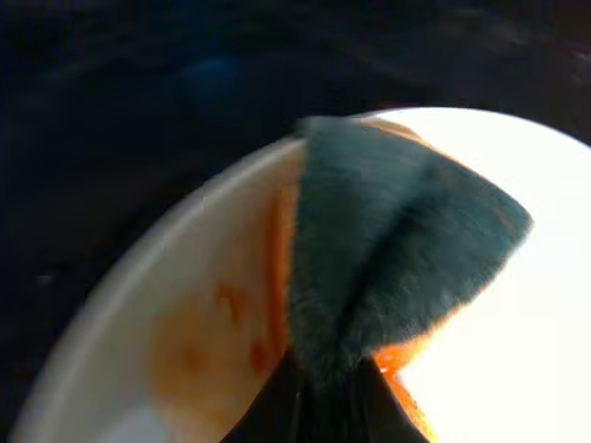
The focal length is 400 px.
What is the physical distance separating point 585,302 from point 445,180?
6.4 cm

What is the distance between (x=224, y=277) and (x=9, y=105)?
58mm

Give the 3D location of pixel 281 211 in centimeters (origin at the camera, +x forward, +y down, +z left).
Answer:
(10.0, -0.3, 0.3)

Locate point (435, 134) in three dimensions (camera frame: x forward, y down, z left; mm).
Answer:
(112, -25, -40)

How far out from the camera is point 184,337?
9.6cm

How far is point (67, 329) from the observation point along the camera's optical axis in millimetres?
88

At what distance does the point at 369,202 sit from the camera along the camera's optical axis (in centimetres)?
10.2

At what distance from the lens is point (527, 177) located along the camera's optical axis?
4.60 inches

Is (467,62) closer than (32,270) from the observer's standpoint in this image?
No

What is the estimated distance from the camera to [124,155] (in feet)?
0.303

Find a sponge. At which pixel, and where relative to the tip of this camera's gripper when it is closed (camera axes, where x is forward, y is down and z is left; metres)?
(389, 247), offset (0.007, -0.027, -0.018)

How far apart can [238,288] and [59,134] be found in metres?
0.052

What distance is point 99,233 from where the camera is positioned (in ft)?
0.296

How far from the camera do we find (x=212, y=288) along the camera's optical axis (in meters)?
0.097

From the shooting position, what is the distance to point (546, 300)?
0.388ft

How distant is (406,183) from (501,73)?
4.9cm

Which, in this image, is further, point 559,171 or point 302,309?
point 559,171
